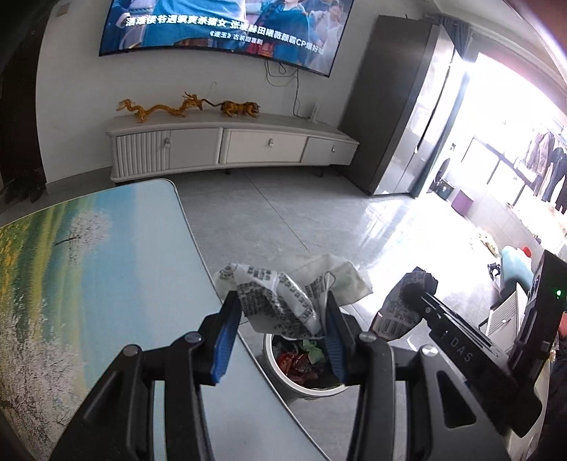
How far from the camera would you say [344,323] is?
86 mm

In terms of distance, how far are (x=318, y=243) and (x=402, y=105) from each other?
130.2 cm

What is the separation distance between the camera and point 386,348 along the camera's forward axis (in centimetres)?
6.5

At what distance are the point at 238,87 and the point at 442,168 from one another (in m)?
3.013

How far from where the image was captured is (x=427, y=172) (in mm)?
1991

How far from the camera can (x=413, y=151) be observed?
161.7 cm

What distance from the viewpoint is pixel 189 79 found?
933mm

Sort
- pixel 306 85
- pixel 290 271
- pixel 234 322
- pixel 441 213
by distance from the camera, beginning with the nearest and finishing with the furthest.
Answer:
pixel 234 322
pixel 290 271
pixel 306 85
pixel 441 213

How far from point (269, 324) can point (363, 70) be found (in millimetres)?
2149

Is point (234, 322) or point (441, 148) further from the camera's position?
point (441, 148)

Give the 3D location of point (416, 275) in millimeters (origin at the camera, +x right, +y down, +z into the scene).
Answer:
(127, 34, 172)

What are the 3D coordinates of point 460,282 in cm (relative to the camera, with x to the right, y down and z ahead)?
(144.4, 34.8, 127.9)

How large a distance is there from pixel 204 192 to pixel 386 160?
1397 millimetres

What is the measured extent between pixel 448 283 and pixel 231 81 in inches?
79.86

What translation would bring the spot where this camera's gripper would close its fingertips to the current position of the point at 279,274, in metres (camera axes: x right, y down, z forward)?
(0.000, -0.018, -0.026)

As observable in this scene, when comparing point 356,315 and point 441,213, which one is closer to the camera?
point 356,315

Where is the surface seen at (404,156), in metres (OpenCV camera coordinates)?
(1.095, -0.727, 1.595)

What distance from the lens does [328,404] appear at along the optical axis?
1.813 feet

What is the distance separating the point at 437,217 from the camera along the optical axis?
2093mm

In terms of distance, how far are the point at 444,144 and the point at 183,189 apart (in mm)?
2575

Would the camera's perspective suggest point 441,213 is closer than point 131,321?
No

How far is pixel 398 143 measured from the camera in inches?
55.72

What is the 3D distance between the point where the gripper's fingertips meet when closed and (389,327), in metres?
0.118

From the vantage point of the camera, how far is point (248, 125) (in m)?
1.114

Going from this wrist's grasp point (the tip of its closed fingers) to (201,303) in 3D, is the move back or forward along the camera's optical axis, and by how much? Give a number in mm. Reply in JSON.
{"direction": "forward", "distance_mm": 115}

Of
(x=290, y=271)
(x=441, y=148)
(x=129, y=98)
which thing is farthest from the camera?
(x=441, y=148)

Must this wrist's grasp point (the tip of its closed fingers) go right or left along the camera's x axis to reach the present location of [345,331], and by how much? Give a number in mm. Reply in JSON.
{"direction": "right", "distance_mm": 27}
